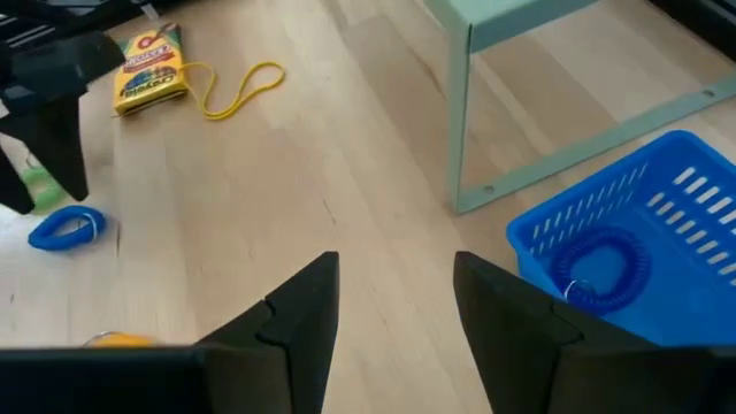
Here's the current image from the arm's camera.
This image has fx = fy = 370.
**Question:** Taking depth into account, what's the distance between the yellow-green card box near (150,67) and the blue basket near (671,282) (m)?
**Answer:** 0.458 metres

**Question:** Say how much deeper the yellow-green card box near (150,67) sits than the blue basket near (671,282). Use m.
**Answer:** 0.157 metres

**Question:** In the actual world, the surface at (39,102) is how far from the blue coil near (598,280) (m)?
**Answer:** 0.336 metres

**Question:** The blue coil near (598,280) vs the surface at (208,316): is the first one farther from the camera? Reply YES or NO.
**Answer:** NO

**Question:** Okay, how far behind the surface at (39,102) does the surface at (113,194) sit (m)?
**Answer:** 0.112 metres

